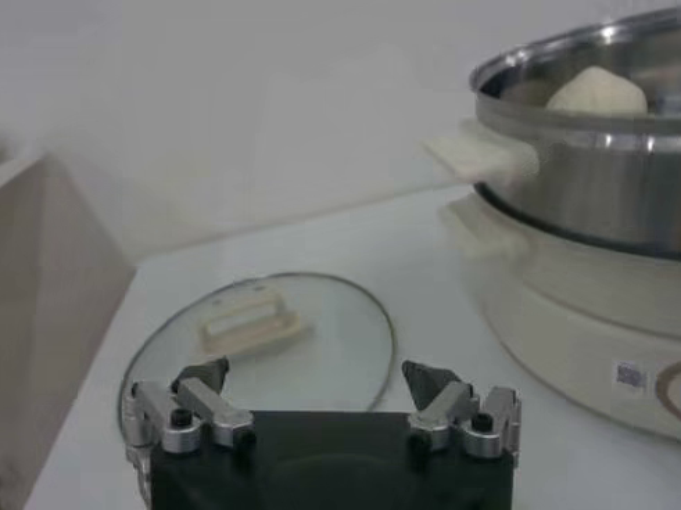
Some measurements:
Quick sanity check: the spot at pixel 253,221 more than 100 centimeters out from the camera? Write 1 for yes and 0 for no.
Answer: 0
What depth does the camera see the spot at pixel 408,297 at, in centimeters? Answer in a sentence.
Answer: In camera coordinates, the spot at pixel 408,297 has a depth of 49.3 centimeters.
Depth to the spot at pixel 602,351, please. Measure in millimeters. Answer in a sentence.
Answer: The z-distance from the camera to the spot at pixel 602,351 is 303 millimeters.
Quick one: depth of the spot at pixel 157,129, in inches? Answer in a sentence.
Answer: The camera sees the spot at pixel 157,129 at a depth of 23.8 inches.
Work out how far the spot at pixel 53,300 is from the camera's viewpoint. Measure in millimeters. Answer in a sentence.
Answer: The distance between the lens and the spot at pixel 53,300 is 711 millimeters.
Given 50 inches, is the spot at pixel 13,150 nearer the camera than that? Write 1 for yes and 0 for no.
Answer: 1
